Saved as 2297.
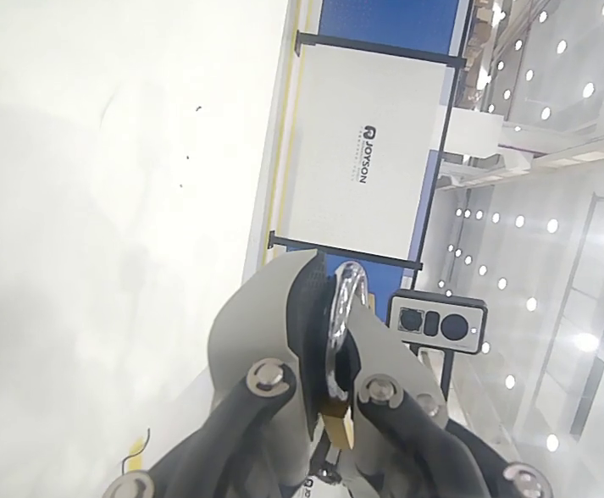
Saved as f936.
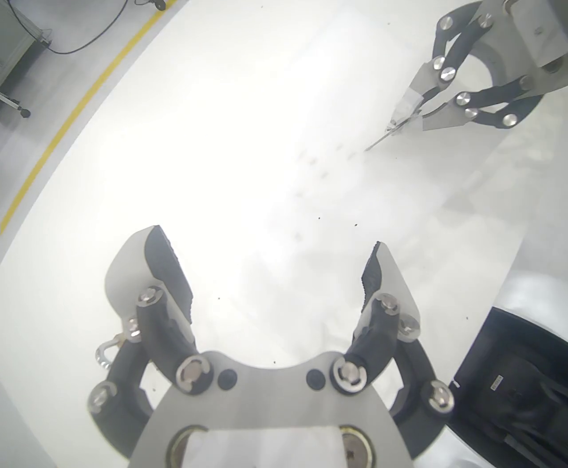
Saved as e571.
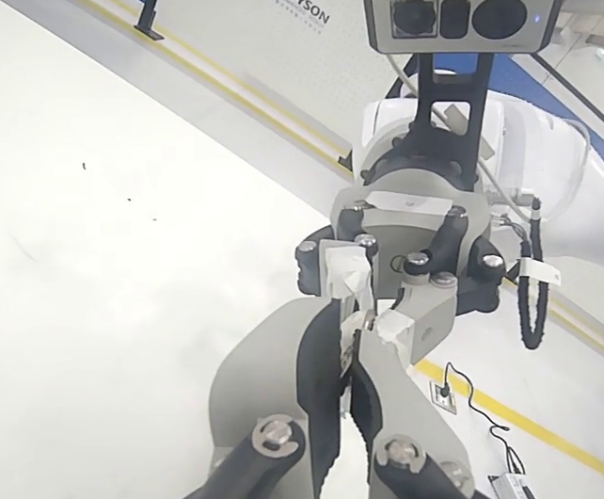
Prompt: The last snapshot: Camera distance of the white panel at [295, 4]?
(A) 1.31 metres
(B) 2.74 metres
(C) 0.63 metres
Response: (B) 2.74 metres

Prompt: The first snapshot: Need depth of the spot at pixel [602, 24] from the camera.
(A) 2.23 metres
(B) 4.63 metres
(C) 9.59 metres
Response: (B) 4.63 metres

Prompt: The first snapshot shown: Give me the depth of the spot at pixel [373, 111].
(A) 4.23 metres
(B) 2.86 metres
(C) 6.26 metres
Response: (B) 2.86 metres

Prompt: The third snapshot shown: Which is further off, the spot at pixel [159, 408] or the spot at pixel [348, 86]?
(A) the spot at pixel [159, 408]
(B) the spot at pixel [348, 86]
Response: (B) the spot at pixel [348, 86]

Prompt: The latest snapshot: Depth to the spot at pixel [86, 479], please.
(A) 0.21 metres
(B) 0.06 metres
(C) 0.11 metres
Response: (A) 0.21 metres

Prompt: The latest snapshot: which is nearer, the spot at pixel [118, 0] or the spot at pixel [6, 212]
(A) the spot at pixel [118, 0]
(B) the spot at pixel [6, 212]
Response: (B) the spot at pixel [6, 212]

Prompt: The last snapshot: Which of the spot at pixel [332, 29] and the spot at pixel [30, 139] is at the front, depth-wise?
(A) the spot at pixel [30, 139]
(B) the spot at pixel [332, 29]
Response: (A) the spot at pixel [30, 139]

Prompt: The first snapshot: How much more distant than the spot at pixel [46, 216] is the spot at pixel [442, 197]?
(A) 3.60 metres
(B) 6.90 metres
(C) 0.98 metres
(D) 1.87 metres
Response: (B) 6.90 metres

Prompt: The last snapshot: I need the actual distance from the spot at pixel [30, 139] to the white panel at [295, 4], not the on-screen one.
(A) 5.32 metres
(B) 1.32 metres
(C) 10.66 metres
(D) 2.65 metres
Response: (D) 2.65 metres

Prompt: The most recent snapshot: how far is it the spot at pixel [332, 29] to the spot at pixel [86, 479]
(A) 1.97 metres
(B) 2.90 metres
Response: (B) 2.90 metres

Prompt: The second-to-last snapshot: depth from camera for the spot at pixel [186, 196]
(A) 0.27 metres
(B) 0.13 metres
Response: (A) 0.27 metres

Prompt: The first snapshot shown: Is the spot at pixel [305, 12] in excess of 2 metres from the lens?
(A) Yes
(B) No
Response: (A) Yes

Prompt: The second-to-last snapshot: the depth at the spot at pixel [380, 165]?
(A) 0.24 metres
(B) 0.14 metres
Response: (A) 0.24 metres

